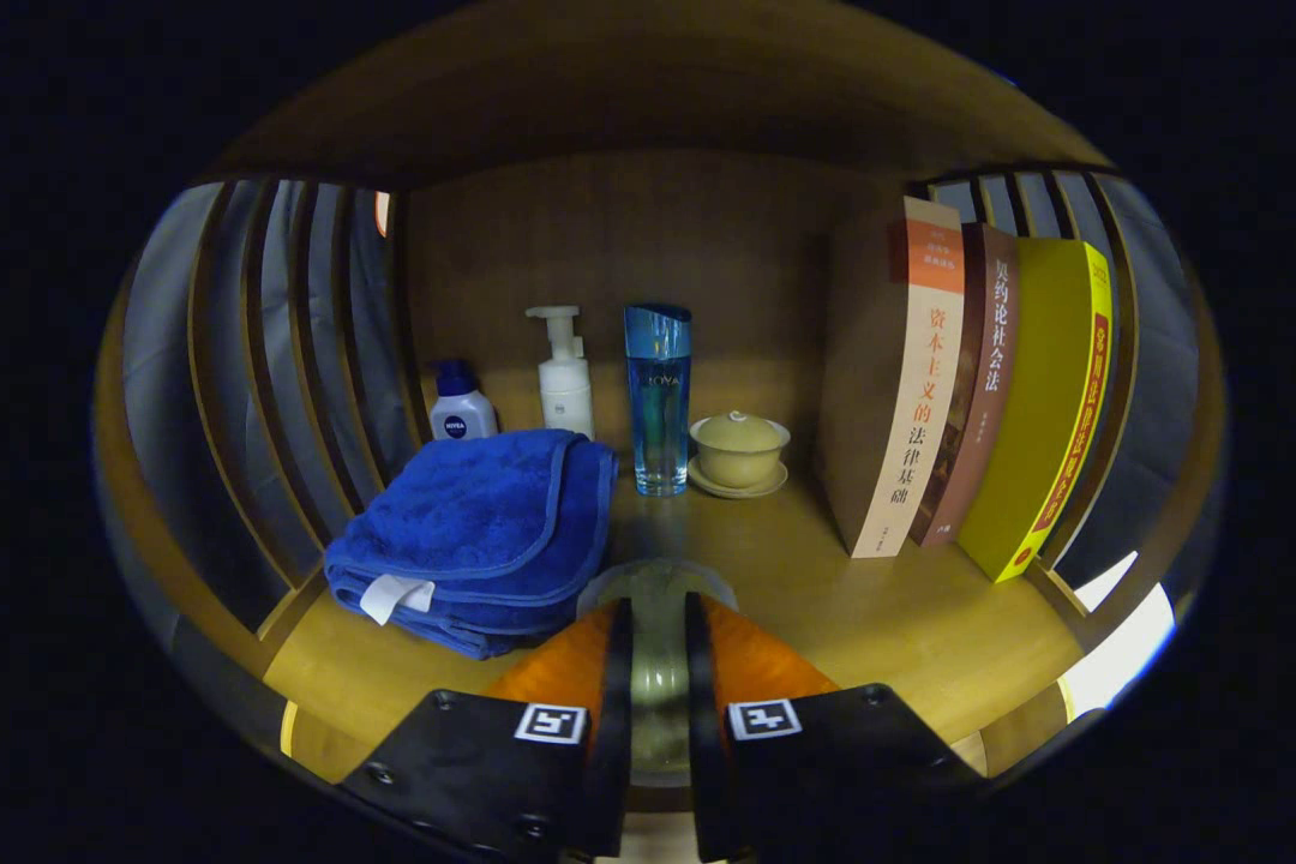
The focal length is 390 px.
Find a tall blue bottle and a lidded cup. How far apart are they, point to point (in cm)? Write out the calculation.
Tall blue bottle: at (659, 402), depth ~ 32.4 cm
Lidded cup: at (738, 447), depth ~ 31.4 cm
Gap in the image plane ~ 7.7 cm
Depth gap = 32.4 - 31.4 = 1.0 cm
Total distance = sqrt(gap in the image plane**2 + depth gap**2) = sqrt(7.7**2 + 1.0**2) = 7.8 cm
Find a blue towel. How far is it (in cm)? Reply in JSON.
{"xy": [481, 534], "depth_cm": 19.9}
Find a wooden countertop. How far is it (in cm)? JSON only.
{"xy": [895, 611], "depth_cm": 19.8}
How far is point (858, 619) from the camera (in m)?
0.199
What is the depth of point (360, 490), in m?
0.276
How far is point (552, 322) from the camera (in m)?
0.321
